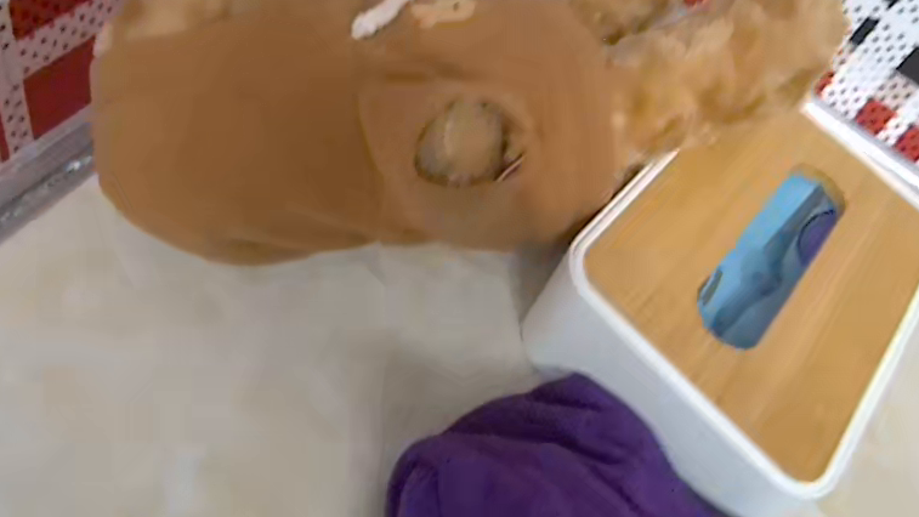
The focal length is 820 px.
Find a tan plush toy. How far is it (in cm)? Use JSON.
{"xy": [282, 136], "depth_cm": 28.6}
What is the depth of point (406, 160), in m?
0.27
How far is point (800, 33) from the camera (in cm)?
34.1
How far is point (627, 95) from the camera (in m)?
0.33
